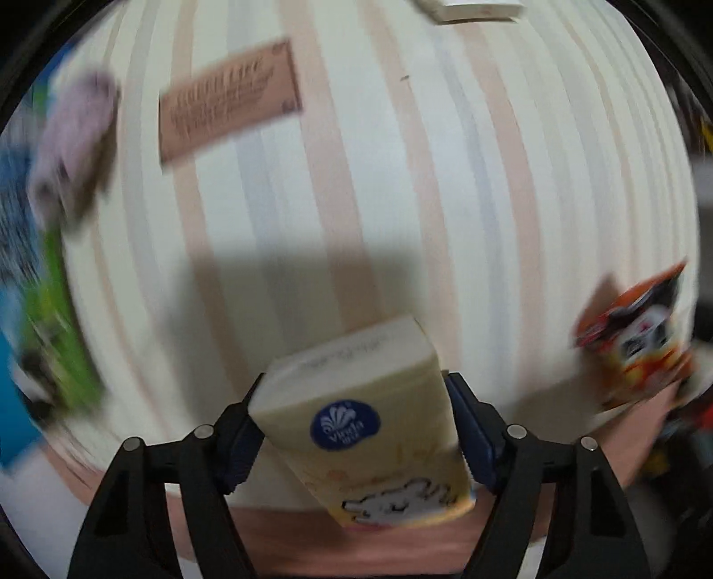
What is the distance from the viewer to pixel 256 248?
8.7 cm

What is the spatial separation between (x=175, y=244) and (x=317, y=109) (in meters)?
0.07

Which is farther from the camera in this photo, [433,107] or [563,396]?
[563,396]

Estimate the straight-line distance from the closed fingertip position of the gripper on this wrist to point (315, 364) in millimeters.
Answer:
48

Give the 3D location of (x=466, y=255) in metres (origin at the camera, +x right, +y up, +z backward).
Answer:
(0.037, 0.016, -0.089)

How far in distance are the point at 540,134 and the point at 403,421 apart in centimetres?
11.8

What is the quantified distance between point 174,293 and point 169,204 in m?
0.04

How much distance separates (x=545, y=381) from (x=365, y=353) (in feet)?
0.29

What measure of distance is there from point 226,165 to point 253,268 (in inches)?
1.56

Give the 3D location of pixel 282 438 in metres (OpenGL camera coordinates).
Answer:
(-0.025, -0.044, -0.077)

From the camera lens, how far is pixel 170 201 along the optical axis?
8.1cm

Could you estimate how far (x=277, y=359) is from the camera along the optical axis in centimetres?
9.8

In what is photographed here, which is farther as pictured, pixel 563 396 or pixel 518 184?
pixel 563 396

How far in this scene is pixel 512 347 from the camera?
3.84 inches

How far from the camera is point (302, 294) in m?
0.09

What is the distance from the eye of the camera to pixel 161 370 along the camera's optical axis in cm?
10.0

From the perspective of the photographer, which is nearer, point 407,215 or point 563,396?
point 407,215

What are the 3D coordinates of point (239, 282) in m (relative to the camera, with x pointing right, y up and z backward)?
(-0.043, 0.007, -0.090)

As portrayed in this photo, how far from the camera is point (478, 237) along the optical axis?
0.09m

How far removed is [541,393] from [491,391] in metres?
0.03

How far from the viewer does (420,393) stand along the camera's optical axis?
73 millimetres

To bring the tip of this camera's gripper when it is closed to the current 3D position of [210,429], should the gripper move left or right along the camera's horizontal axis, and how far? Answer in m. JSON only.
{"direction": "left", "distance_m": 0.049}

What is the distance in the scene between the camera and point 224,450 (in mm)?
65

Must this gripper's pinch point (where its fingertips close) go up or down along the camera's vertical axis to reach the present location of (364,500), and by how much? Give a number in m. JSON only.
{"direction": "down", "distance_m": 0.042}

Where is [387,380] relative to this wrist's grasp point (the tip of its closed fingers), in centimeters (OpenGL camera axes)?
(0.7, 1.4, 5.8)
